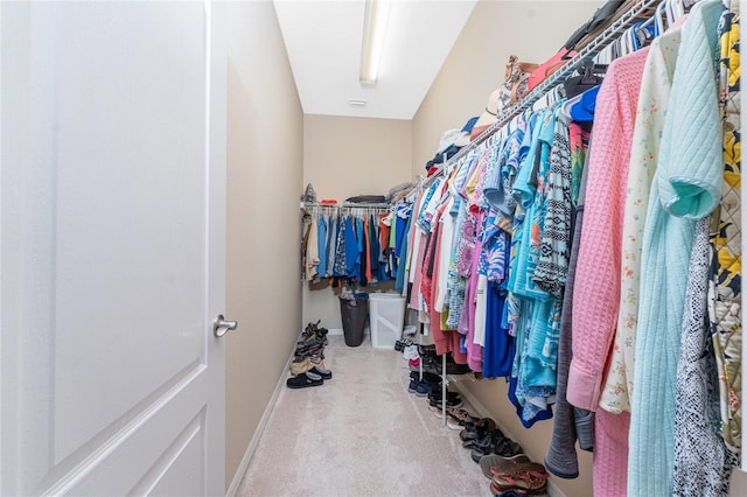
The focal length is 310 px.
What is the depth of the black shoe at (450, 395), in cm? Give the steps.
Opposite edges: (427, 396), (460, 397)
Actual size across the view ~ 24.2 cm
Size in the image = sqrt((460 - 427)**2 + (397 - 396)**2) = 33 px
Depth = focal length * actual size / size in the image = 310 * 24.2 / 33 = 227.3 cm
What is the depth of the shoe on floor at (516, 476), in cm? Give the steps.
Opposite edges: (490, 478), (548, 478)
Actual size across the view ~ 25.6 cm
Size in the image = 548 - 490 = 58 px
Depth = focal length * actual size / size in the image = 310 * 25.6 / 58 = 136.8 cm
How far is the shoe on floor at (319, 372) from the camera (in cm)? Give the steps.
Opposite edges: (308, 369), (332, 376)
Actual size across the view ~ 20.7 cm
Size in the image = sqrt((332 - 308)**2 + (376 - 369)**2) = 25 px
Depth = focal length * actual size / size in the image = 310 * 20.7 / 25 = 256.7 cm
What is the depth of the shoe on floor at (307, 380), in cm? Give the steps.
Opposite edges: (285, 383), (323, 378)
Actual size across the view ~ 30.5 cm
Size in the image = sqrt((323 - 285)**2 + (383 - 378)**2) = 38 px
Depth = focal length * actual size / size in the image = 310 * 30.5 / 38 = 248.8 cm
